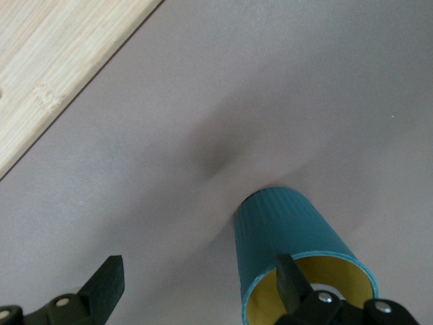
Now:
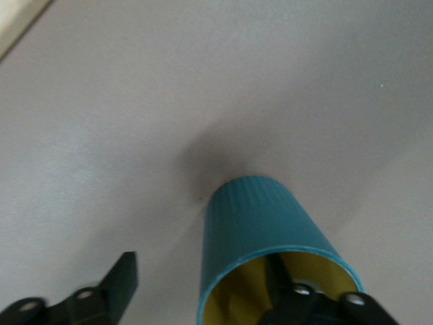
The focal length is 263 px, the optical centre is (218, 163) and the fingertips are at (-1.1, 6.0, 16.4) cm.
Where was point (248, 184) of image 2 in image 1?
[274, 196]
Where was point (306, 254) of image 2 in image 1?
[327, 258]
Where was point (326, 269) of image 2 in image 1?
[347, 273]
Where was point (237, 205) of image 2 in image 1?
[268, 218]
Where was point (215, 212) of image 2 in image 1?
[247, 225]
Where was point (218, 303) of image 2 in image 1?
[256, 305]
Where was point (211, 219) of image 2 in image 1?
[243, 231]
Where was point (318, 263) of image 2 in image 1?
[339, 266]
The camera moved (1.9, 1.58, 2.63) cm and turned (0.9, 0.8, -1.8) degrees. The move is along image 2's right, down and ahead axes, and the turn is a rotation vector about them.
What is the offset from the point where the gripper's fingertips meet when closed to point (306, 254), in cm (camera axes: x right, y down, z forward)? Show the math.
In image 1: (327, 258)
Lens distortion: small, but the point shifts too little to triangulate reliably
Depth ≈ 16.4 cm
Right of the camera = (x - centre x) × depth / focal length = (306 - 218) × 16.4 / 263 = 5.5 cm
Down from the camera = (y - centre y) × depth / focal length = (254 - 163) × 16.4 / 263 = 5.7 cm
From the fingertips = (right, down, depth) - fingertips = (5.5, 5.7, 16.4) - (-1.1, 6.0, 16.4) = (6.6, -0.3, 0.0) cm
Is that point where the fingertips would close? no
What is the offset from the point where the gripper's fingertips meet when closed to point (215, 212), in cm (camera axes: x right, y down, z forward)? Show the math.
In image 1: (247, 225)
Lens distortion: small
Corrected for the turn = (247, 225) rotated by (-0.9, -0.8, 1.8) degrees = (241, 230)
Parallax in x = 241 - 215 = 26 px
Pixels from centre = 241 - 218 = 23 px
Depth = (focal length × move right - pixels from centre × move ahead) / parallax = (263 × 1.9 - 23 × 2.63) / 26 = (499.7 - 60.49) / 26 = 439.21 / 26 = 16.9 cm
Right of the camera = (x - centre x) × depth / focal length = (215 - 218) × 16.9 / 263 = -0.2 cm
Down from the camera = (y - centre y) × depth / focal length = (212 - 163) × 16.9 / 263 = 3.1 cm
From the fingertips = (right, down, depth) - fingertips = (-0.2, 3.1, 16.9) - (-1.1, 6.0, 16.4) = (0.9, -2.9, 0.5) cm
Is that point where the fingertips would close? no
